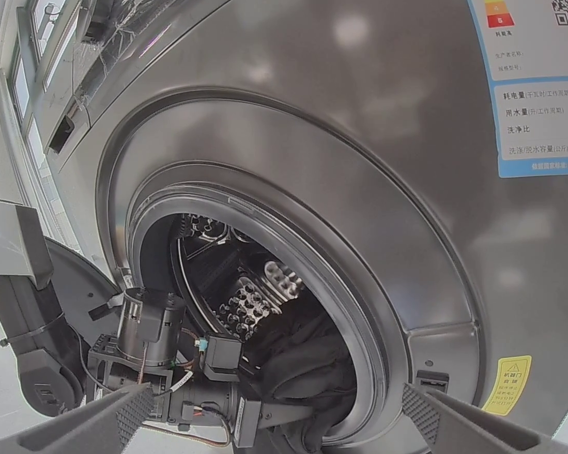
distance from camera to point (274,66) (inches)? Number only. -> 5
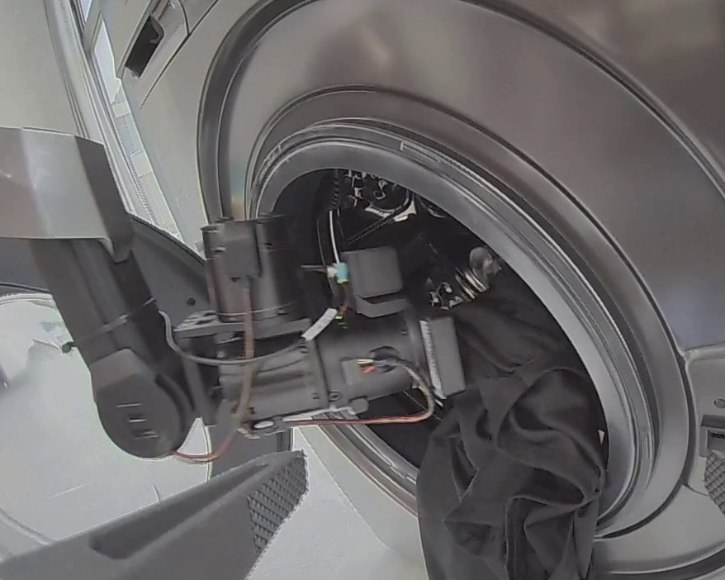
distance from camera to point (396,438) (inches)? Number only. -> 16
